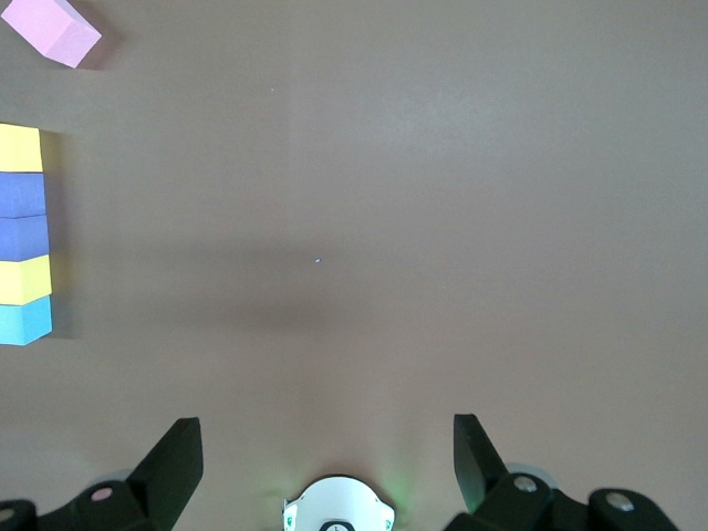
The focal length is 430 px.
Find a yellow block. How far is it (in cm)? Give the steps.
Location: (25, 281)
Opposite edges: (23, 262), (26, 302)
Size in the image = √((26 - 23)² + (302 - 262)²) = 40 px
Real size ≈ 5.9 cm
Depth = focal length × real size / size in the image = 430 × 5.9 / 40 = 63.4 cm
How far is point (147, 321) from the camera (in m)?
0.663
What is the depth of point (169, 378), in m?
0.684
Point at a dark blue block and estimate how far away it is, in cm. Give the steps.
Location: (20, 188)
Opposite edges: (23, 173), (23, 216)
Size in the image = 216 - 173 = 43 px
Real size ≈ 5.8 cm
Depth = focal length × real size / size in the image = 430 × 5.8 / 43 = 58.0 cm
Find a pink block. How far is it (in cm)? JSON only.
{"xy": [50, 24], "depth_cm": 51.5}
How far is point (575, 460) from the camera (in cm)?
71.6
